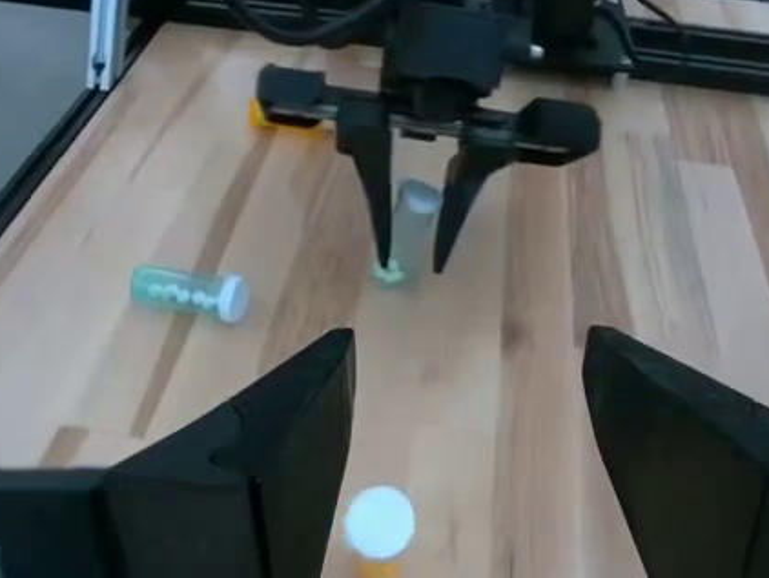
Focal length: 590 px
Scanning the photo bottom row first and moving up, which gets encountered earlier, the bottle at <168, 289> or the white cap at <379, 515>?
The white cap.

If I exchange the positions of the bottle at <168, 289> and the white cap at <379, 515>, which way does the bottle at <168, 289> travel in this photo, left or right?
Right.

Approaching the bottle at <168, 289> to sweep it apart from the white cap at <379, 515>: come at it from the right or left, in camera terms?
Right.

